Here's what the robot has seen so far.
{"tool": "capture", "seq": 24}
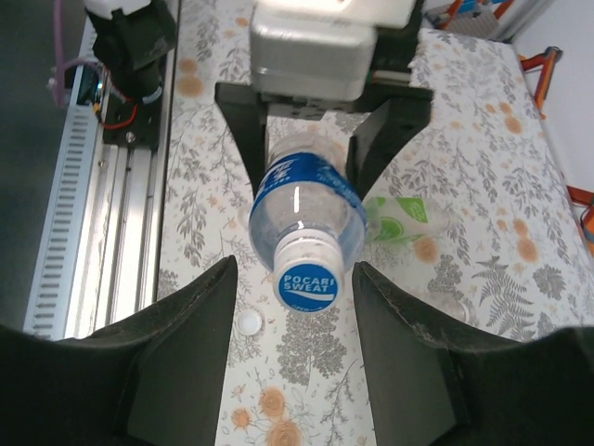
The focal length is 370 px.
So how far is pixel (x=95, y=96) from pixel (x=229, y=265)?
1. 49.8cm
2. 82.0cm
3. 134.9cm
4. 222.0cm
1. 49.8cm
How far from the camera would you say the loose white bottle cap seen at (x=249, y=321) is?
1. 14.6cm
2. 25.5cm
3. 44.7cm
3. 44.7cm
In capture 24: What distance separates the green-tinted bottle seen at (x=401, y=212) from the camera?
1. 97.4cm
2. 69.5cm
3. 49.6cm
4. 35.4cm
3. 49.6cm
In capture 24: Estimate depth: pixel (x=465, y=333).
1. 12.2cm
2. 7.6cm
2. 7.6cm
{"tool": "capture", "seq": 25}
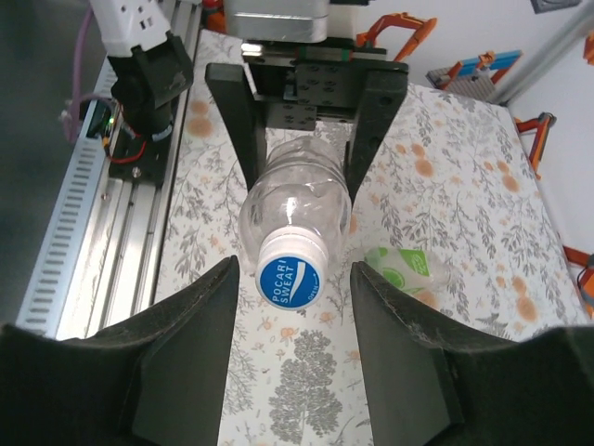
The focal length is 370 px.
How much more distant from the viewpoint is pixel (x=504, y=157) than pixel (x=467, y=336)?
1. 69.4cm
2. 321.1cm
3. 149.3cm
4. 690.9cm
1. 69.4cm
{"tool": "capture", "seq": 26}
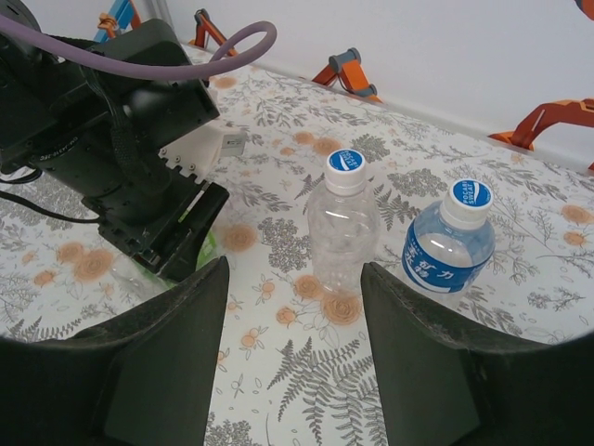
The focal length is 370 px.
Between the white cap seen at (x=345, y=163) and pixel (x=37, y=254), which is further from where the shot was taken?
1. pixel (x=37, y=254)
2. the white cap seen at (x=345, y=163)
1. pixel (x=37, y=254)
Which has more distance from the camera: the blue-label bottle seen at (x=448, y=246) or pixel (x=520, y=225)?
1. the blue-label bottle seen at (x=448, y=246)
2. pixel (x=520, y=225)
2. pixel (x=520, y=225)
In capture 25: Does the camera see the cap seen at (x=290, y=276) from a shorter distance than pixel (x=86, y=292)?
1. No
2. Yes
2. Yes
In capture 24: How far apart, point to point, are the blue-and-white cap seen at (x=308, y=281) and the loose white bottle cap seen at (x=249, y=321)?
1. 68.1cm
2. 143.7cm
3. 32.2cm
3. 32.2cm
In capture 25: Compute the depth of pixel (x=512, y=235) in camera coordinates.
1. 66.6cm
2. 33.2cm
1. 66.6cm
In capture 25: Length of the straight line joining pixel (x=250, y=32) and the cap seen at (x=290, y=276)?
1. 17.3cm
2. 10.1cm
2. 10.1cm
